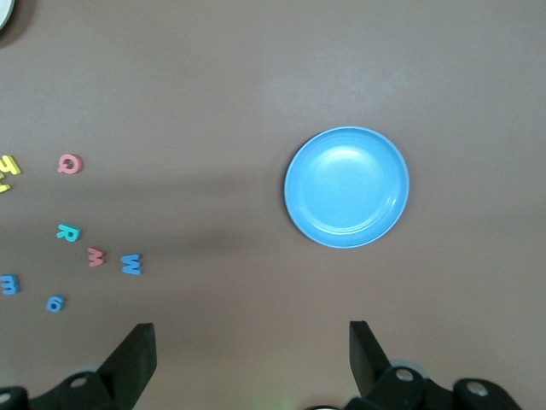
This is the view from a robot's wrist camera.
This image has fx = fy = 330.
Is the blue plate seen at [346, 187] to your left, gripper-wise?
No.
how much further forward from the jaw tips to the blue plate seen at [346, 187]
About 388 millimeters.
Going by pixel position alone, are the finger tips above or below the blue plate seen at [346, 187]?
Below.
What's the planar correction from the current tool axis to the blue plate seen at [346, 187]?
133 millimeters to the right, then 46 millimeters up.
